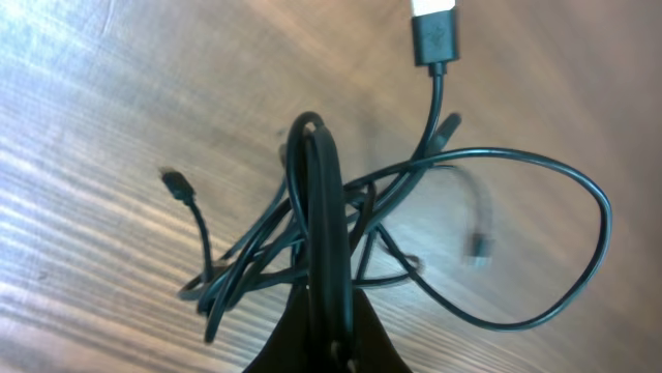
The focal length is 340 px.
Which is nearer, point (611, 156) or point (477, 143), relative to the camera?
point (477, 143)

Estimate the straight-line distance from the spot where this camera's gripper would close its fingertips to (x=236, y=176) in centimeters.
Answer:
14.8

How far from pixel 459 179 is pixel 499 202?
5.9 cm

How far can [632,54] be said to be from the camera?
0.366 m

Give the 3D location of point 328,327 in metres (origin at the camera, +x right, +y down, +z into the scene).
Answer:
(-0.001, 0.030, 0.072)

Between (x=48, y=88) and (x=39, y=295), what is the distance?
0.385ft

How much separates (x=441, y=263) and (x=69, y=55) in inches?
12.20

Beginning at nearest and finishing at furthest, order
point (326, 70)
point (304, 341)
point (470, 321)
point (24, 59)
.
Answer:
point (304, 341), point (24, 59), point (326, 70), point (470, 321)

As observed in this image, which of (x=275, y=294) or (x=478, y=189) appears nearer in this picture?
(x=275, y=294)

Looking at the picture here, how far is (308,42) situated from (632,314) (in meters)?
0.589

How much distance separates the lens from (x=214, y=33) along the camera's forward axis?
0.202m

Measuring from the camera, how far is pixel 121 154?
194 millimetres

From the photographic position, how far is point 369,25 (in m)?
0.240

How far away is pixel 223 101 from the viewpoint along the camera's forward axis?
0.691 ft

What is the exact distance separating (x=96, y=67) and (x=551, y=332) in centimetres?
51.8

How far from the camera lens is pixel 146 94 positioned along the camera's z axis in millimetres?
194

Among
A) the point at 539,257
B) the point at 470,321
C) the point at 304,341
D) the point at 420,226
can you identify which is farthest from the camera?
the point at 539,257

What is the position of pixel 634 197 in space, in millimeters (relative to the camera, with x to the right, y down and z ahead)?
(386, 13, 423)

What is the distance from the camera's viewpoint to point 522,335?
38.5cm

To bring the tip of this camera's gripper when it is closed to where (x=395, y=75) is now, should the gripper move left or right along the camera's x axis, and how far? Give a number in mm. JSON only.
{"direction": "right", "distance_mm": 50}

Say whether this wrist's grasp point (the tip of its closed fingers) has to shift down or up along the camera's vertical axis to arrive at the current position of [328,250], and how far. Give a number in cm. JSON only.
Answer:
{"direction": "up", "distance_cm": 1.9}

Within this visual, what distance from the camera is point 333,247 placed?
8.0cm

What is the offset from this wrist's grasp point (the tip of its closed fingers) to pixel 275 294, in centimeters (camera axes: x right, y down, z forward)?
(-4.1, 4.6, 15.5)

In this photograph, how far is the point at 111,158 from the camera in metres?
0.192

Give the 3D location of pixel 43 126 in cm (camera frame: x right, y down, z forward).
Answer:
(-15.4, -3.2, 17.8)

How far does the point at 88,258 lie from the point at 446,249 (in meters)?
0.275

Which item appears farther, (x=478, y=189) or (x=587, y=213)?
(x=587, y=213)
